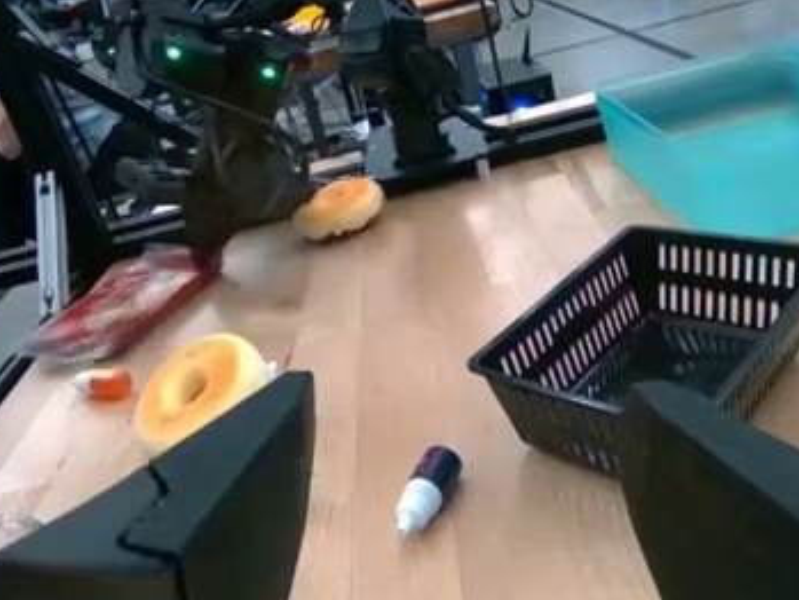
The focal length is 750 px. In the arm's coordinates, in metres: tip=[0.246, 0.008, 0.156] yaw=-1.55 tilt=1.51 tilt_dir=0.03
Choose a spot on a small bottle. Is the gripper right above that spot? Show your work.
Small bottle: at (429, 491)
Where the gripper would land: below the image
Offset right in the image ≈ -0.038 m
Offset up in the image ≈ 0.171 m
Image right, in the arm's axes = (cos(yaw), sin(yaw)) = (cos(-1.55), sin(-1.55)) = (0.021, -1.000)
Image up, in the arm's axes = (-sin(yaw), cos(yaw)) = (1.000, 0.021)
Move = offset right * image right + offset up * image up = -0.038 * (0.021, -1.000) + 0.171 * (1.000, 0.021) = (0.170, 0.042) m
Goal = tip + move = (0.246, 0.008) + (0.170, 0.042) = (0.416, 0.050) m
Distance to move = sqrt(0.170^2 + 0.042^2) = 0.175 m
Lined up (within 0.02 m)? 0.175 >= 0.02, so no
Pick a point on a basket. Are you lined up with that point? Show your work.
Basket: at (683, 308)
Where the gripper would land: below the image
Offset right in the image ≈ 0.112 m
Offset up in the image ≈ 0.280 m
Image right, in the arm's axes = (cos(yaw), sin(yaw)) = (cos(-1.55), sin(-1.55)) = (0.021, -1.000)
Image up, in the arm's axes = (-sin(yaw), cos(yaw)) = (1.000, 0.021)
Move = offset right * image right + offset up * image up = 0.112 * (0.021, -1.000) + 0.280 * (1.000, 0.021) = (0.282, -0.106) m
Goal = tip + move = (0.246, 0.008) + (0.282, -0.106) = (0.528, -0.098) m
Distance to move = sqrt(0.282^2 + (-0.106)^2) = 0.301 m
Lined up (within 0.02 m)? 0.301 >= 0.02, so no
